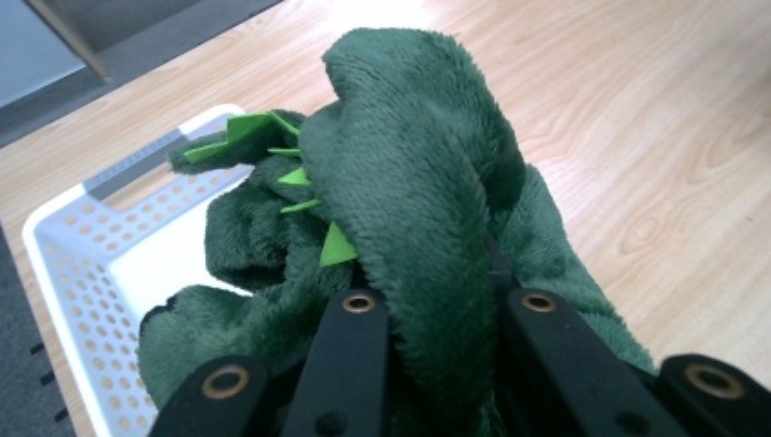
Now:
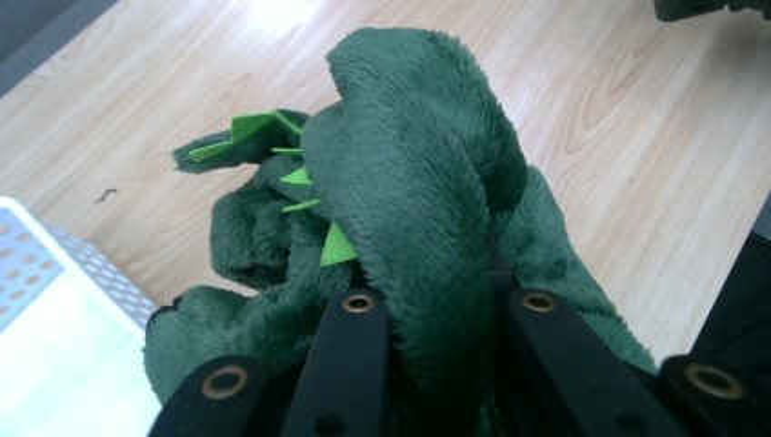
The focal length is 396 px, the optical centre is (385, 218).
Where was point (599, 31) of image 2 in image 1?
[731, 89]
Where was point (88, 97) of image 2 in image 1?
[272, 54]
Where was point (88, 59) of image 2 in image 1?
[277, 25]
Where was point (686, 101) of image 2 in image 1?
out of view
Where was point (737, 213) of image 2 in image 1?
out of view
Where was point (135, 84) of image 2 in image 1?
[313, 51]
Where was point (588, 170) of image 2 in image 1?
[706, 201]
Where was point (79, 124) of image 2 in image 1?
[262, 73]
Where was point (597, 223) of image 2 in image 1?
[710, 247]
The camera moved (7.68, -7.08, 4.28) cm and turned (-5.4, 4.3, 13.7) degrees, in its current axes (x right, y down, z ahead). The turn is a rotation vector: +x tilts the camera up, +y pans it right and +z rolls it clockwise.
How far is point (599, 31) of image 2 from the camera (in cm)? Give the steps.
Match in image 1: (731, 89)
Lens distortion: small
With the camera's turn undone = (731, 89) rotated by (5.4, -4.3, -13.7) degrees = (652, -20)
Shift in x = 652 - 599 = 53 px
Pixels from centre = 652 - 385 = 267 px
Depth = (focal length × move right - pixels from centre × move ahead) / shift = (396 × 7.68 - 267 × 4.28) / 53 = (3041.28 - 1142.76) / 53 = 1898.52 / 53 = 35.8 cm
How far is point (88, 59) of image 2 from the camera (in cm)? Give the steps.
Match in image 1: (277, 25)
Lens distortion: small
With the camera's turn undone = (277, 25) rotated by (5.4, -4.3, -13.7) degrees = (187, 8)
Shift in x = 187 - 88 = 99 px
Pixels from centre = 187 - 385 = -198 px
Depth = (focal length × move right - pixels from centre × move ahead) / shift = (396 × 7.68 - (-198) × 4.28) / 99 = (3041.28 - (-847.44)) / 99 = 3888.72 / 99 = 39.3 cm
